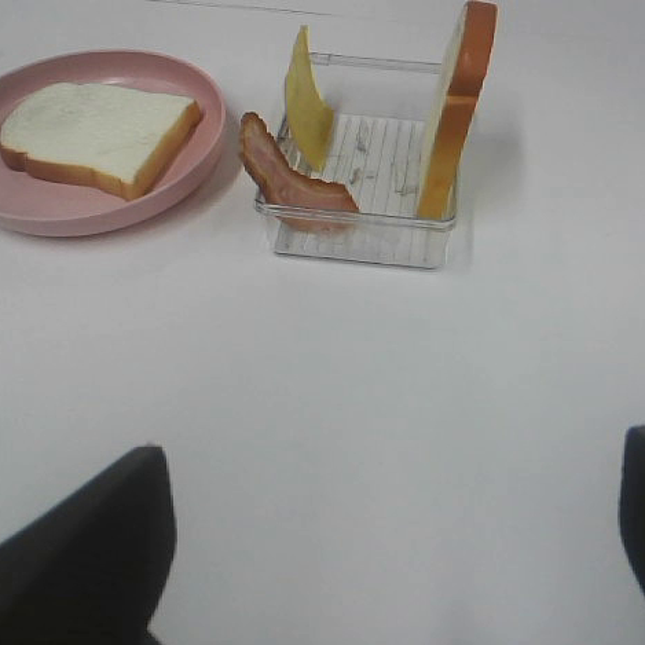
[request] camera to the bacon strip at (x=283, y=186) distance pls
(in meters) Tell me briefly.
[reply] Maybe 0.468 m.
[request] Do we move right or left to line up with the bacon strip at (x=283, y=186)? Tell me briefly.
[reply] Left, judging by the image.
